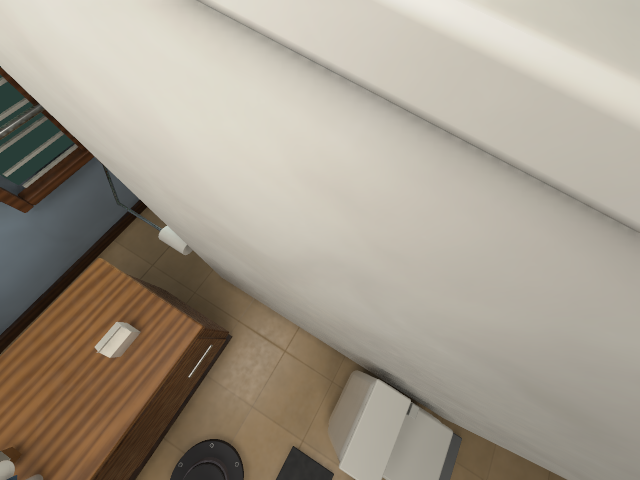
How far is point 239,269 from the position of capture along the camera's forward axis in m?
1.178

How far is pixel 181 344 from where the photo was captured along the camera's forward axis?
1.313 m

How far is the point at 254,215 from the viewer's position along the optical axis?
0.455 meters

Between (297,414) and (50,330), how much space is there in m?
1.612

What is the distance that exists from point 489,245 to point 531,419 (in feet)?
2.190

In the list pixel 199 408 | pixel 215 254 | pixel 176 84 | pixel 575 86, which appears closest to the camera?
pixel 575 86

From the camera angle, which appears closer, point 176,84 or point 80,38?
point 176,84

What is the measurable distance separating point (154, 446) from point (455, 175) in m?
2.500

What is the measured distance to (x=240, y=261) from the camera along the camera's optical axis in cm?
96.9

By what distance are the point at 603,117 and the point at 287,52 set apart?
15.8cm

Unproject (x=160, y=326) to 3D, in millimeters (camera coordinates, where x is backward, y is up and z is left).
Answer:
(-1331, -436, 803)

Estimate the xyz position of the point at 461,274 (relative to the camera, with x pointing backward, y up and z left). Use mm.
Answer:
(-265, -35, -142)

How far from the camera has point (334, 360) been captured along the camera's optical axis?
7.116 feet

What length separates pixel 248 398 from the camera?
2007mm

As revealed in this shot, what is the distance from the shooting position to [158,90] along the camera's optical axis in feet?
0.927

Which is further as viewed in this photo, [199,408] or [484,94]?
[199,408]

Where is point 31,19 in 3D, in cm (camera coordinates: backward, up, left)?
(-30.2, 25.2, 32.9)

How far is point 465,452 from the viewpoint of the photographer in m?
2.042

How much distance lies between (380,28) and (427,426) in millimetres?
2039

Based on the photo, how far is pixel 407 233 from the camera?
0.840 ft

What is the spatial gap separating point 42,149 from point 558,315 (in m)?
2.210

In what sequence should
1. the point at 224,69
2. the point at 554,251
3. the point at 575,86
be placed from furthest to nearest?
the point at 224,69 → the point at 554,251 → the point at 575,86

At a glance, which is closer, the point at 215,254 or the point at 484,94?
the point at 484,94
